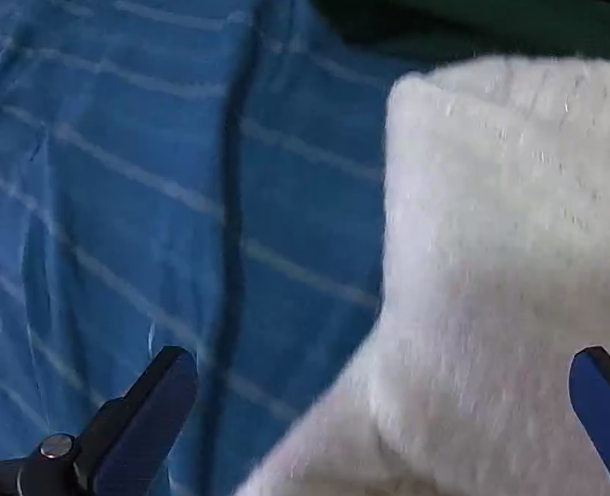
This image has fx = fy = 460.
**Measure the point @ (494, 9) to the surface at (35, 279), straight line. Answer in a sentence.**
I get 0.360 meters.

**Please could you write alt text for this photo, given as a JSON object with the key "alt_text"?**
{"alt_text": "Close-up of fuzzy white fabric beside a blue cloth with pale stripes, with gripper fingers at the edges."}

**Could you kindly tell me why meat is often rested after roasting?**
Resting lets the juices settle back through the meat, so less is lost when it is carved.

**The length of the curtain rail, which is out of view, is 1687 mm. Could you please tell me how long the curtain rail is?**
The curtain rail is 1687 mm long.

**distance camera the blue striped bedspread @ (95, 127)
Answer in a sentence.**
The depth is 0.332 meters.

**If I'm looking through this camera, how far away is the point @ (494, 9)? Answer in a sentence.**
I'd estimate 0.231 meters.

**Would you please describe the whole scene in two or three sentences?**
A fuzzy white piece of fabric lies next to a blue cloth with pale stripes, and some dark green material shows at the top. The tips of a gripper reach in from the left and right edges. The view is close up and a little blurry.

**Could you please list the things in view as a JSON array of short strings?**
["blue fabric with pale stripes", "fuzzy white fabric", "dark green material", "gripper fingers"]

